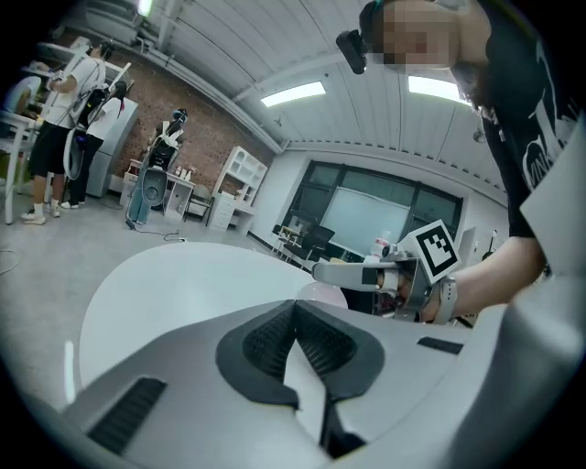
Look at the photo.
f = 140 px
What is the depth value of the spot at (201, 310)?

roughly 171 millimeters

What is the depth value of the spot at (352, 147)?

roughly 2563 millimeters

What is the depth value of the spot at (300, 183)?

roughly 3542 millimeters

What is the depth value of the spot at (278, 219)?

roughly 3431 millimeters

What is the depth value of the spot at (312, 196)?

roughly 3401 millimeters

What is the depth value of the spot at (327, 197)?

roughly 3138 millimeters

